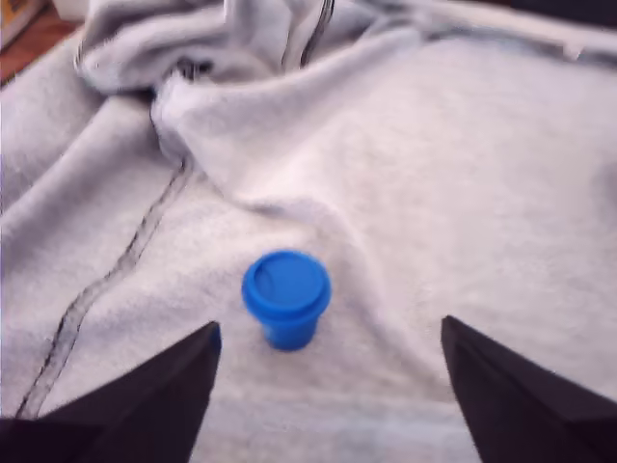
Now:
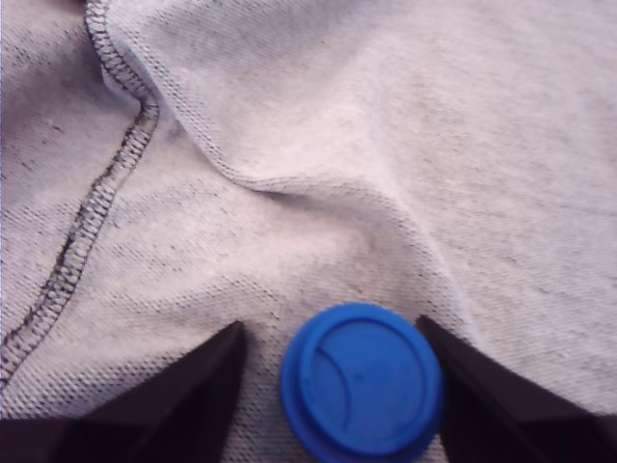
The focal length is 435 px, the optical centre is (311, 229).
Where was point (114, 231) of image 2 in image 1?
[161, 233]
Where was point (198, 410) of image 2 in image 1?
on the gripper
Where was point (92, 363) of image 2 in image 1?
[143, 296]
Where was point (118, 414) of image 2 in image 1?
on the gripper
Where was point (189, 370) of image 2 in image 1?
on the gripper
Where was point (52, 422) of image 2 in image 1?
on the gripper
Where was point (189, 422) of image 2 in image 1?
on the gripper
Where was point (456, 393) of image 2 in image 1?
on the gripper
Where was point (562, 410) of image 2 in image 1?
on the gripper
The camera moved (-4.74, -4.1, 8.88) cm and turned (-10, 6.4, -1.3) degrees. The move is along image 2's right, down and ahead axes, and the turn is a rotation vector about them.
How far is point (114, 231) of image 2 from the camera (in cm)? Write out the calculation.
Match in image 1: (161, 233)
Lens distortion: small
Without the rotation = (161, 233) rotated by (10, -6.4, 1.3) degrees = (102, 150)
Disparity in y = 150 - 231 = -81 px
Pixels from centre = 150 - 229 = -79 px
Depth = (focal length * move down - pixels from centre * move ahead) / disparity = (435 * (-4.1) - (-79) * 8.88) / (-81) = (-1783.5 - (-701.52)) / (-81) = -1081.98 / (-81) = 13.4 cm
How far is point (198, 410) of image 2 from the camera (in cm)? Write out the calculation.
Match in image 1: it moves with the camera, so can't triangulate
Estimated depth: about 9.6 cm
